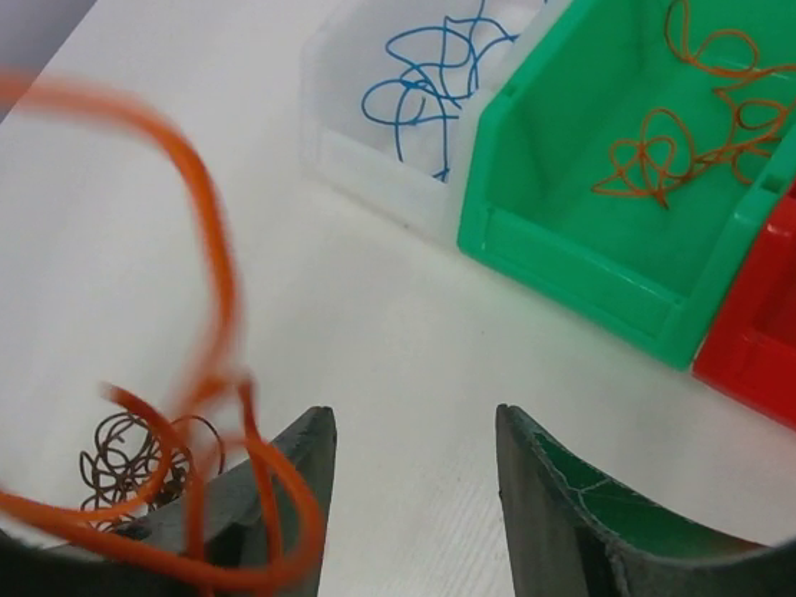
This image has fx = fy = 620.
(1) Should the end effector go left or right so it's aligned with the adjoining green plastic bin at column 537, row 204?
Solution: right
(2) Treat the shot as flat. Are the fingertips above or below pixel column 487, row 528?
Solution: above
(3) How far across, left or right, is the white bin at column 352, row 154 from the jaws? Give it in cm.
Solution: 3.4 to the left
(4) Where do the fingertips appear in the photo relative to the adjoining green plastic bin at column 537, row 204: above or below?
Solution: below
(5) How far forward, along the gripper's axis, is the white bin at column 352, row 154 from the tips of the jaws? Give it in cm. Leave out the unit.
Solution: 20.9
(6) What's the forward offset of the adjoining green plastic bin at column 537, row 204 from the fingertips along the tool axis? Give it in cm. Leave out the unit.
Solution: 17.1
